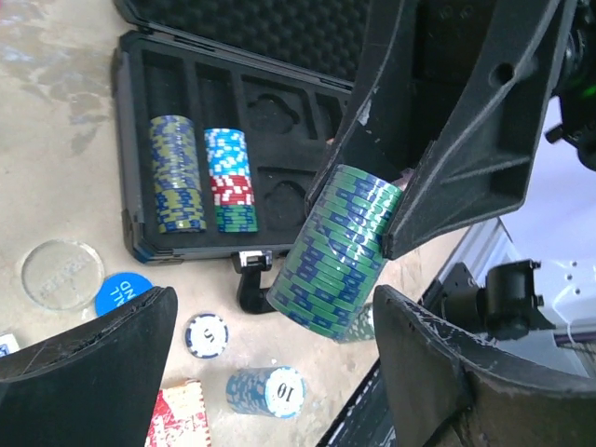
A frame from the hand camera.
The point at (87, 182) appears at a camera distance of 345 millimeters.
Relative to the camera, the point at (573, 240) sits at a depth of 714 millimeters.
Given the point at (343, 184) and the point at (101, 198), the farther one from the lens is the point at (101, 198).
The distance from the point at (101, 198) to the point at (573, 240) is 759 millimeters.
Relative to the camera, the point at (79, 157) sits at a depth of 347 millimeters.
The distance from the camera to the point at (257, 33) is 446 millimeters.
